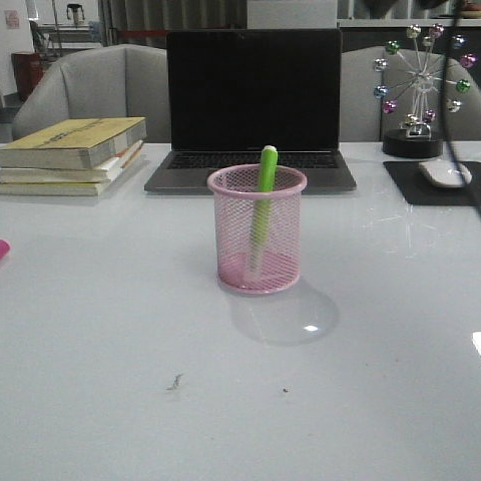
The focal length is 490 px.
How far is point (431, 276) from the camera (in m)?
0.475
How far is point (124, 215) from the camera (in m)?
0.624
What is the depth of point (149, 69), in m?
1.234
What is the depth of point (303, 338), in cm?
39.2
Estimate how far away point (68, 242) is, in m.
0.559
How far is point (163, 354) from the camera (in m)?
0.373
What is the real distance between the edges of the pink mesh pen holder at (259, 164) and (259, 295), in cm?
12.4
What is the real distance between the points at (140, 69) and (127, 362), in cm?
104.4
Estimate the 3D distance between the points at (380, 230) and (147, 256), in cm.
26.6
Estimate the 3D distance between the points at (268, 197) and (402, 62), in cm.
86.6
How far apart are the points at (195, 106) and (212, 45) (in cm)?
10.7
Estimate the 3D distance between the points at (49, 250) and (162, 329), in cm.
21.5
